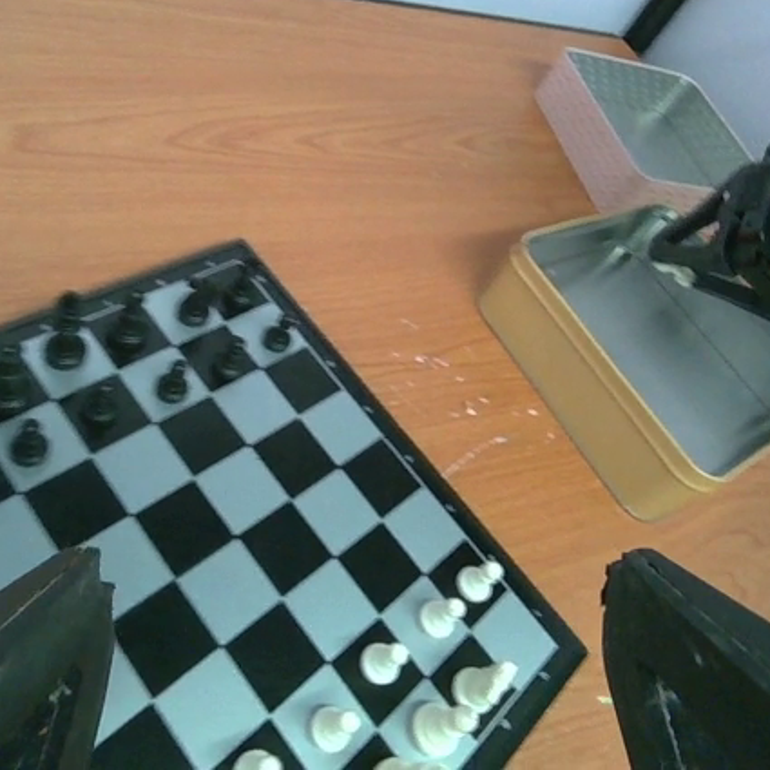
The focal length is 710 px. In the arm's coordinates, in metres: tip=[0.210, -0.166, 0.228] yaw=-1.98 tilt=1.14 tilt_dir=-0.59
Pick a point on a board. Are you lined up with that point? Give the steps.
Board: pixel (272, 526)
Where the gripper would land, going straight down: below the picture
Error right in the picture ~ 0.038 m
Error up in the picture ~ 0.097 m
Picture right, in the arm's axes = (cos(yaw), sin(yaw)) = (cos(-1.98), sin(-1.98)) = (-0.398, -0.917)
Picture up, in the arm's axes = (-sin(yaw), cos(yaw)) = (0.917, -0.398)
Move = error right * picture right + error up * picture up = 0.038 * (-0.398, -0.917) + 0.097 * (0.917, -0.398) = (0.074, -0.073) m
Target = tip + move = (0.210, -0.166) + (0.074, -0.073) = (0.284, -0.239) m
Distance to move = sqrt(0.074**2 + (-0.073)**2) = 0.104 m
Lined up (within 0.02 m)? 0.104 >= 0.02, so no
